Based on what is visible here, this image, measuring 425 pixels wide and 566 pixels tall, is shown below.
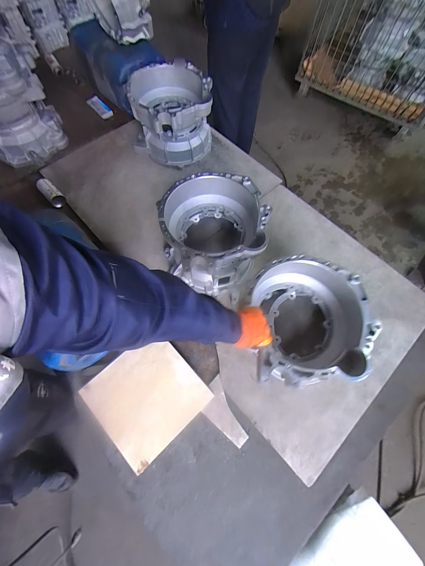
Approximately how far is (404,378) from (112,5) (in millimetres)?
2012

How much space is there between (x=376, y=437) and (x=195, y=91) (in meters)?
1.561

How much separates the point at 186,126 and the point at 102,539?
167.8 cm

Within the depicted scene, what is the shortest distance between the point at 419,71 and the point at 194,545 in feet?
7.776

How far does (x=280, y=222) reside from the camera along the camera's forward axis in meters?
1.012

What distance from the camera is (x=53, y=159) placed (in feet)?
3.819

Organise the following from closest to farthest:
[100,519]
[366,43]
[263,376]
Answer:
[263,376] < [100,519] < [366,43]

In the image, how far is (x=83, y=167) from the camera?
1180mm

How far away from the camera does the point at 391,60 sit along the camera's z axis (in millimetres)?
1388

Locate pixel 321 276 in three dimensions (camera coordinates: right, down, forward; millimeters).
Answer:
(307, -19, 674)

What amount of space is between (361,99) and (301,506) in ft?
7.233

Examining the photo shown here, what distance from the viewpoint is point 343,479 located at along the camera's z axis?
683mm

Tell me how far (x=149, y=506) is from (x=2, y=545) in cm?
63.0

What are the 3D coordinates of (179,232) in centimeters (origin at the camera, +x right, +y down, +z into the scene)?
(-12.2, -18.5, 88.2)

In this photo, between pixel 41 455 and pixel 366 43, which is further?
pixel 366 43

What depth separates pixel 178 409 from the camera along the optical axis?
734mm

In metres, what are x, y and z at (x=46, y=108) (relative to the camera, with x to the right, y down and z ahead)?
(-0.798, -0.842, 1.149)

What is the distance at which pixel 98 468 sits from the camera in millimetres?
953

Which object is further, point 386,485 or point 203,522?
point 386,485

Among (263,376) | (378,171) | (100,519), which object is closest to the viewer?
(263,376)

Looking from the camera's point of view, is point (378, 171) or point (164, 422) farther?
point (378, 171)

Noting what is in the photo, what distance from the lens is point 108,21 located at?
4.001 ft

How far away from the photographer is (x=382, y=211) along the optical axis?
5.113ft
